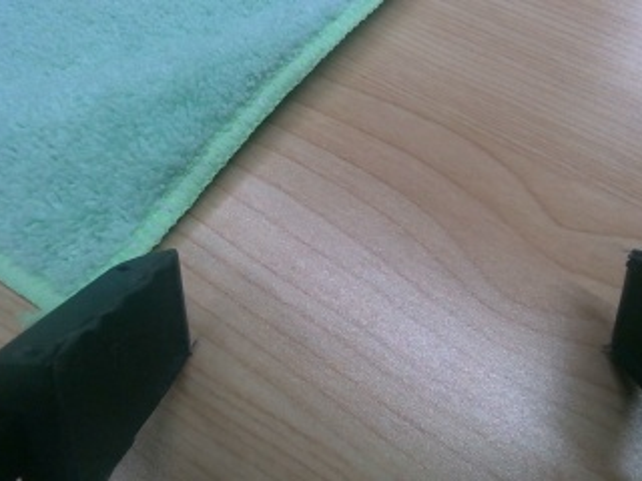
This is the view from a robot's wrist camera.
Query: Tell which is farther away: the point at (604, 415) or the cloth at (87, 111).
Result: The cloth at (87, 111)
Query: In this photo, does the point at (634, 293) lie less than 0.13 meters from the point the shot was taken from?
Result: Yes
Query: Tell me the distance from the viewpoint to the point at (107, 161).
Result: 0.120 meters
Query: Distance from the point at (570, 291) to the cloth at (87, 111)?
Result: 0.137 meters
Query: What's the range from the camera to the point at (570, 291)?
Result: 0.098 meters
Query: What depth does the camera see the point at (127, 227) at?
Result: 0.113 meters
